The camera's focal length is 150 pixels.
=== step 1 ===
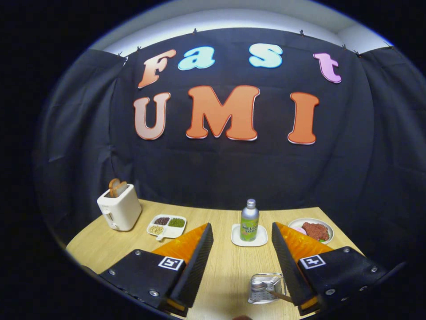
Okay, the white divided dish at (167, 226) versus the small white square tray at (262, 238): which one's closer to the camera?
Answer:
small white square tray
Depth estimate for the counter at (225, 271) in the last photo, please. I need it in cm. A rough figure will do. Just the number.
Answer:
31
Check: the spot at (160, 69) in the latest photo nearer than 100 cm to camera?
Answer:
yes
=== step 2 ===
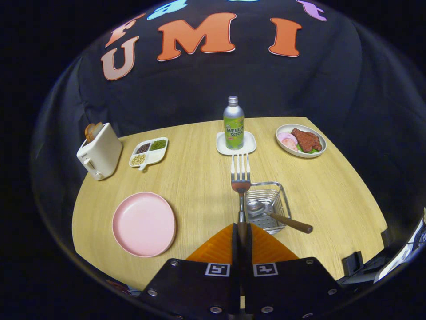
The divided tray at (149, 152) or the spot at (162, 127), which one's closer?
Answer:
divided tray at (149, 152)
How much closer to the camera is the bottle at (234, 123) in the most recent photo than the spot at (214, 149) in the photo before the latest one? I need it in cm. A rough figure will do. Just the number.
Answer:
34
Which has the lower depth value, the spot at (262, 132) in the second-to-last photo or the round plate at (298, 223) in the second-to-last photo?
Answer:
round plate at (298, 223) in the second-to-last photo
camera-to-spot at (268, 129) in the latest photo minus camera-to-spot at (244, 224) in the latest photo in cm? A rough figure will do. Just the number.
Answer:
44
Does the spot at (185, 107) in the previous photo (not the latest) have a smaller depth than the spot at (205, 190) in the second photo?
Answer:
no
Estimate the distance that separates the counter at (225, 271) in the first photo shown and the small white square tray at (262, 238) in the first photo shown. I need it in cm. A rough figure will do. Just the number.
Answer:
21
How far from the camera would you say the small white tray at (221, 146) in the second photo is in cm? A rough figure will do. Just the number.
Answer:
52
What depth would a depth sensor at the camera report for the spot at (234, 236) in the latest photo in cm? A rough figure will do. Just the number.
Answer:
11
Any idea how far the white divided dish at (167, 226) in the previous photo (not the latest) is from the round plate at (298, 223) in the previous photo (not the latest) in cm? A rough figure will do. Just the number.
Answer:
56
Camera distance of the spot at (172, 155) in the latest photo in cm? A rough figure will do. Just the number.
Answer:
53
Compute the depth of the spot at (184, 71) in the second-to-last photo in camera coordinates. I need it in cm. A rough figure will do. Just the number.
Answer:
65
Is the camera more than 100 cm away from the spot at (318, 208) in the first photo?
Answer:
no
